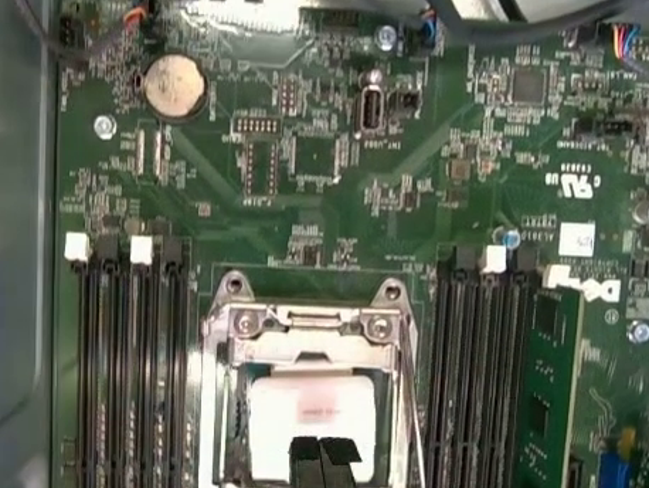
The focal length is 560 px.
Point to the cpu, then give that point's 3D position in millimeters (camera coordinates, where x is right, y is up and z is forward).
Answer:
(309, 413), at (-5, -59, 195)

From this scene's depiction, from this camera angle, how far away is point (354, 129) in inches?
7.84

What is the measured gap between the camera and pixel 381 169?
20.1 cm

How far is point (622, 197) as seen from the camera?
212 mm

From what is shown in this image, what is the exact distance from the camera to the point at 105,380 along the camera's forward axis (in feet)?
0.64

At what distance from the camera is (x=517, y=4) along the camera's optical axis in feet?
0.68

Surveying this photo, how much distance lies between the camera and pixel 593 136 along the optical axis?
208 millimetres

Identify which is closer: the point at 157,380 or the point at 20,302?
the point at 20,302

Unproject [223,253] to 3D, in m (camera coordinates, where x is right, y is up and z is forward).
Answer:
(-0.036, -0.003, 0.197)

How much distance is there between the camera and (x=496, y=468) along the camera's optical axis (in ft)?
0.69

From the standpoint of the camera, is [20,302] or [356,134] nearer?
[20,302]

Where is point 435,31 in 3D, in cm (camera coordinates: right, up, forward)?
(3.7, 7.0, 18.8)

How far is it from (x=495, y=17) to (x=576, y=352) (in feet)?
0.41

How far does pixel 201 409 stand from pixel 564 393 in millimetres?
121

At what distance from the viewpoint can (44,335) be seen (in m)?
0.19

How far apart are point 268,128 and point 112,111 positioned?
0.05 m

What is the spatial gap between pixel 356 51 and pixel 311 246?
7.0cm
